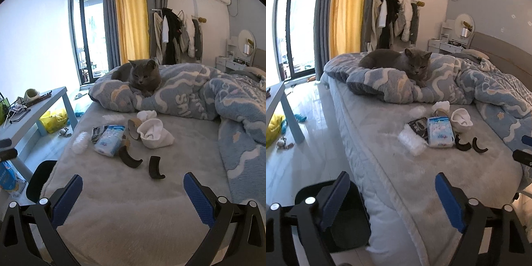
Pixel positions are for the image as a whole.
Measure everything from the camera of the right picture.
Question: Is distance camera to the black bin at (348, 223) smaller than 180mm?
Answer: No

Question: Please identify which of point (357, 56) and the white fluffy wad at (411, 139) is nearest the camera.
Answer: The white fluffy wad at (411, 139) is closer.

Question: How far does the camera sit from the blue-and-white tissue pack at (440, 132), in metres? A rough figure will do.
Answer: Close to 0.29m.

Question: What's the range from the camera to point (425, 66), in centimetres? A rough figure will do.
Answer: That's 44cm.

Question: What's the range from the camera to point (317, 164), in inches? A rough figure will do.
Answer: Roughly 27in.

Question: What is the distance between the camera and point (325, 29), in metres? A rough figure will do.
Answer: The camera is 1.19m from point (325, 29).

